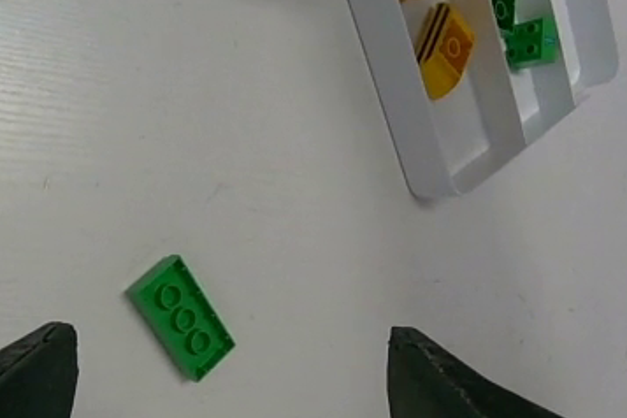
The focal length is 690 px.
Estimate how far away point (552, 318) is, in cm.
61.2
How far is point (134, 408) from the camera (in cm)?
36.4
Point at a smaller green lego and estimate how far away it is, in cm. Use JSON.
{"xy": [167, 295], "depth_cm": 36.6}
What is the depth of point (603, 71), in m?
0.602
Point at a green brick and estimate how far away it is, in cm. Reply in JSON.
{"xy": [534, 41], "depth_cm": 53.2}
